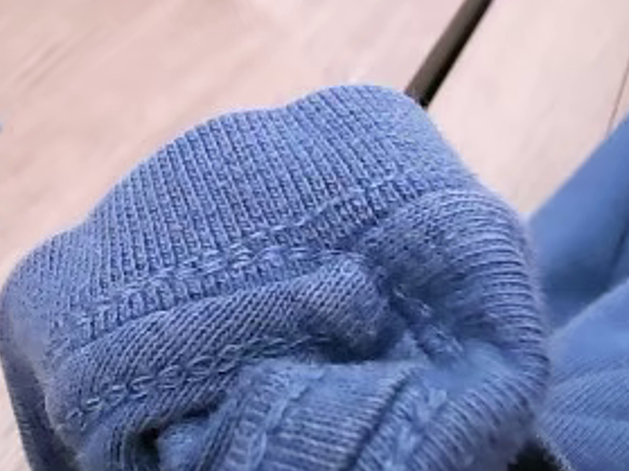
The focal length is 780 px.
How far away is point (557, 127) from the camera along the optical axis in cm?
32.1

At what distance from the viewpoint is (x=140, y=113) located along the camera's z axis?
0.322m

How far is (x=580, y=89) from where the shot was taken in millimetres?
340

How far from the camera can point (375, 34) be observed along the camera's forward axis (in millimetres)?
368

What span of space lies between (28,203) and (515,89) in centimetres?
20.6

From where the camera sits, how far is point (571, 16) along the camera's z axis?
38.3 cm

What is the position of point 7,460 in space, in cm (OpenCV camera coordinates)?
(-8.3, 6.1, 21.4)

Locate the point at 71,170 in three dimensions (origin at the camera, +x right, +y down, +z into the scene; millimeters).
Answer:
(-93, -25, 296)

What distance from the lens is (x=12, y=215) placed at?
0.915ft

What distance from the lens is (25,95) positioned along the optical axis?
32.9cm

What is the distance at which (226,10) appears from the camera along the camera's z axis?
38.2 cm

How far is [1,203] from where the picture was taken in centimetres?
28.2

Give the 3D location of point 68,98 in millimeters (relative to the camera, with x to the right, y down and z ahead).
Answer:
(-104, -58, 328)
